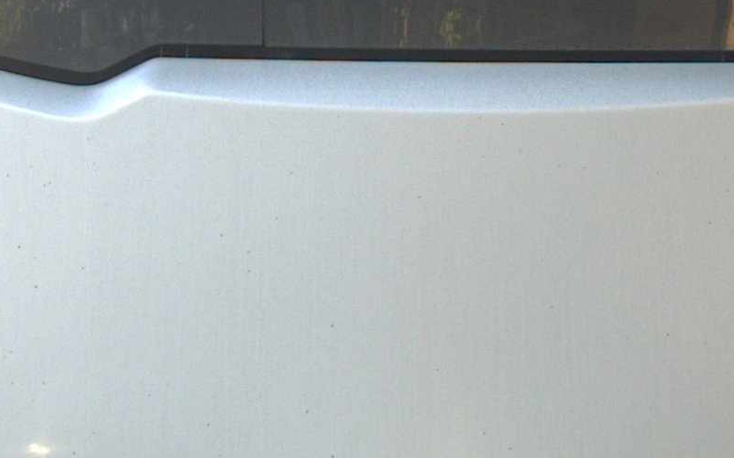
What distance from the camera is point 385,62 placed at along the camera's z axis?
224 inches

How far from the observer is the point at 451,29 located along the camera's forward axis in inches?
226

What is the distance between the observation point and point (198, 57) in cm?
568

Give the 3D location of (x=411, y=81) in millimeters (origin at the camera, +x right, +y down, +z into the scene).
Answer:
(80, -260, 5670)

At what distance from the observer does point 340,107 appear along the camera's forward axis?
224 inches

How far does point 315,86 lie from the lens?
573 cm

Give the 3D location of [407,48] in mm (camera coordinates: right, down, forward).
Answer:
(73, -323, 5726)

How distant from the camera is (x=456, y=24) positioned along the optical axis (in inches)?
224

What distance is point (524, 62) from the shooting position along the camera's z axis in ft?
18.7

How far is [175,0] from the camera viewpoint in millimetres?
5690

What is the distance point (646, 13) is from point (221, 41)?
0.76m

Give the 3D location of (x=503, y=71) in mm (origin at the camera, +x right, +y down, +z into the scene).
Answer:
(245, -280, 5686)

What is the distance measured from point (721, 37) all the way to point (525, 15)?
0.36m

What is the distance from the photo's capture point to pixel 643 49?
5.72 meters
